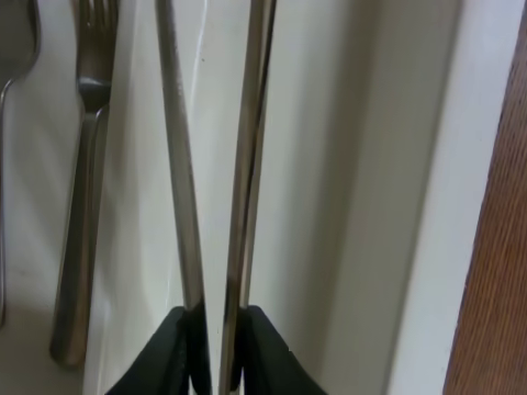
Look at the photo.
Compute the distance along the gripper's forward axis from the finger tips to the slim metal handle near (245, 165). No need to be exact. 8 cm
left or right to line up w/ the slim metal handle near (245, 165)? right
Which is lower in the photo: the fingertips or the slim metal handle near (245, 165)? the fingertips
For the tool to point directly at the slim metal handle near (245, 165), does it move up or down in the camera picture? up
